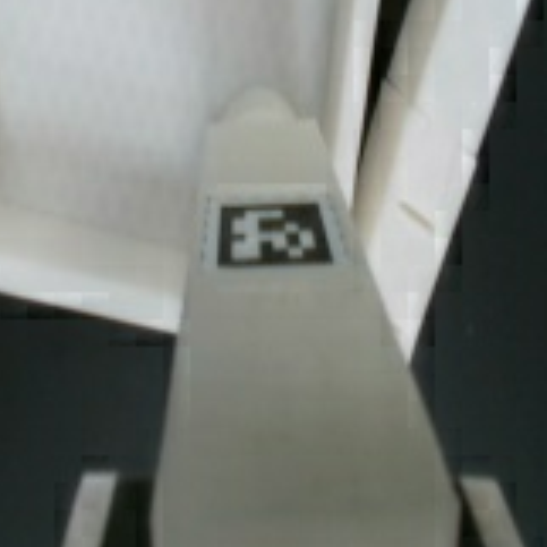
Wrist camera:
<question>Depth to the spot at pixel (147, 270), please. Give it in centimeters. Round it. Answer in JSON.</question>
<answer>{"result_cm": 17}</answer>
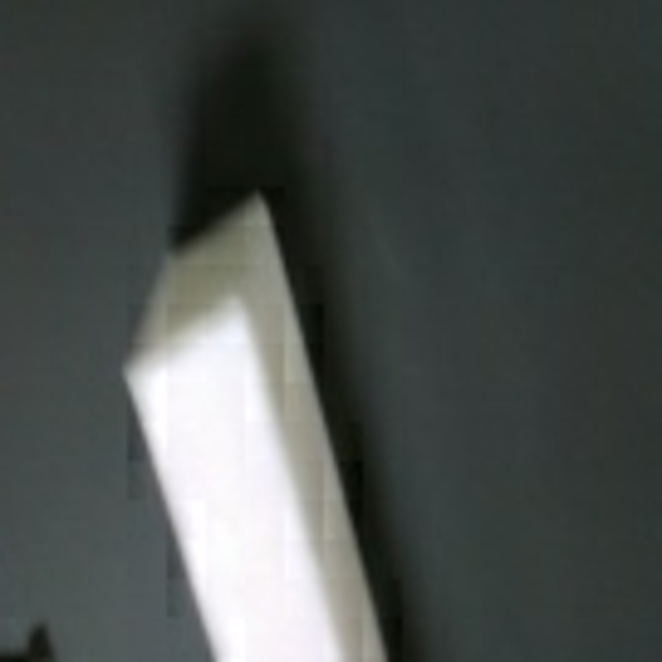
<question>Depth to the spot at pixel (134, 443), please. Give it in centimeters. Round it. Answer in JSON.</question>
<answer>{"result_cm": 16}</answer>
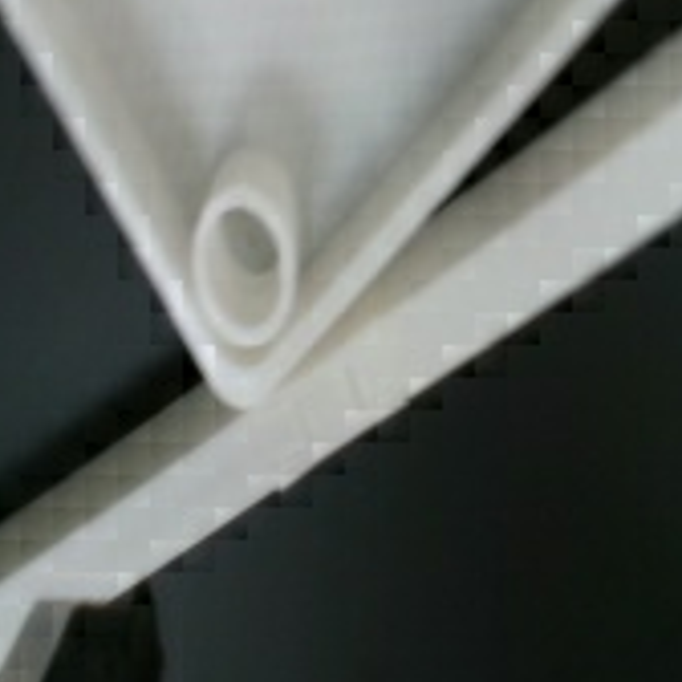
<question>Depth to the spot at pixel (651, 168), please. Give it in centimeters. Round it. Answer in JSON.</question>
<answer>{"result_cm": 20}</answer>
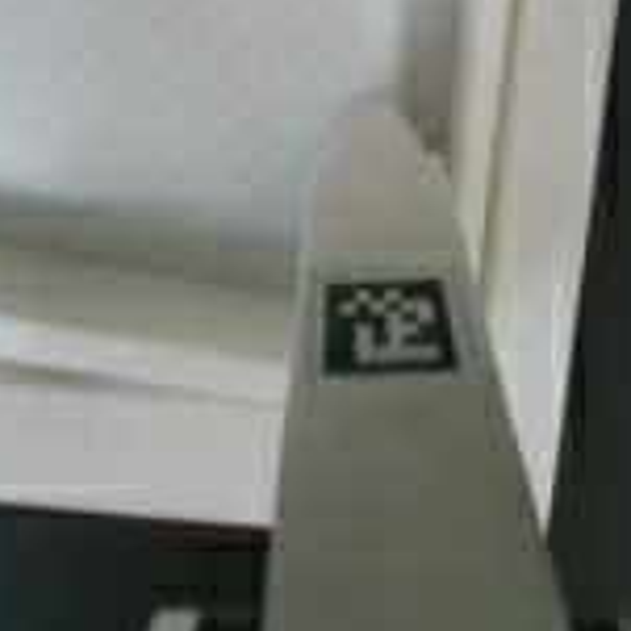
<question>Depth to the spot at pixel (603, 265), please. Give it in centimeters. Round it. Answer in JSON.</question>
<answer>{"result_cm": 19}</answer>
